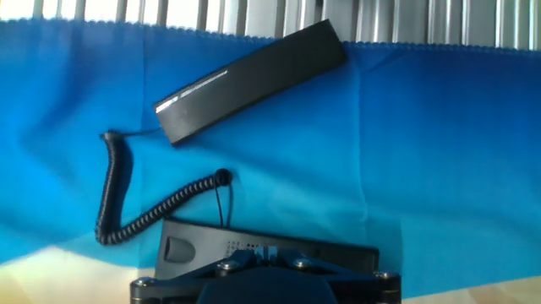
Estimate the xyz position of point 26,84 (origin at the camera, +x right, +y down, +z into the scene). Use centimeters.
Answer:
(-24.5, -6.4, 38.1)

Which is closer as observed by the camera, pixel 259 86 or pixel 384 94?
pixel 259 86

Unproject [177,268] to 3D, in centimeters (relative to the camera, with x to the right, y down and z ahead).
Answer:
(-8.8, 11.0, 35.2)

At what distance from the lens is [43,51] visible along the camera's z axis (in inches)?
15.26

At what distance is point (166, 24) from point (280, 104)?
0.480 feet

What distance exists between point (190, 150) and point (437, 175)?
0.814 feet

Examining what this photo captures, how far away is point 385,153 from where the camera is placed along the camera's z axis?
15.19 inches

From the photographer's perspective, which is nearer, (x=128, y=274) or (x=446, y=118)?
(x=128, y=274)

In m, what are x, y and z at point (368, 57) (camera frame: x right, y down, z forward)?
(0.100, -0.094, 0.397)

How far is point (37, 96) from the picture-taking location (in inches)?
14.93

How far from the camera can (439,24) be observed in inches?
15.97

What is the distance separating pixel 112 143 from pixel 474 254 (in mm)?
369

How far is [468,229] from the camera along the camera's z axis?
0.38 metres

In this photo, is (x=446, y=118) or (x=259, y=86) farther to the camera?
(x=446, y=118)

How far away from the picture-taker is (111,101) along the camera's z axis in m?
0.38

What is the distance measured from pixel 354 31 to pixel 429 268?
25.0cm

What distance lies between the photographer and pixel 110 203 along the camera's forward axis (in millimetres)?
363

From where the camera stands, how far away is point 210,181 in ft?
1.21

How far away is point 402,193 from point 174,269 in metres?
0.23

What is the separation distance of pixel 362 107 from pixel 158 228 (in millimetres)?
235

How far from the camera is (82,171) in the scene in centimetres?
37.5
